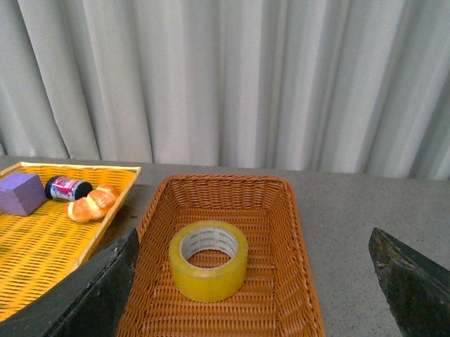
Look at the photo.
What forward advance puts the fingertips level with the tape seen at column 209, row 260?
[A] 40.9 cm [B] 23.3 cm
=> [B]
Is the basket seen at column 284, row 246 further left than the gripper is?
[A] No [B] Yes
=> [A]
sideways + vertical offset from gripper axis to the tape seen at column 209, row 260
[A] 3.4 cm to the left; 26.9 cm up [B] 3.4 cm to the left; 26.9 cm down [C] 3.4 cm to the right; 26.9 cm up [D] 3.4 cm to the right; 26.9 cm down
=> [B]
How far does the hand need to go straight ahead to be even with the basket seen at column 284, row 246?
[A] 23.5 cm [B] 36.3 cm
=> [A]
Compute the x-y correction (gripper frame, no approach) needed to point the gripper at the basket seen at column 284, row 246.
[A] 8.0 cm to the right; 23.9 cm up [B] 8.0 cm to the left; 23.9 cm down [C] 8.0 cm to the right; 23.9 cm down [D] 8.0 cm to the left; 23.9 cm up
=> [C]
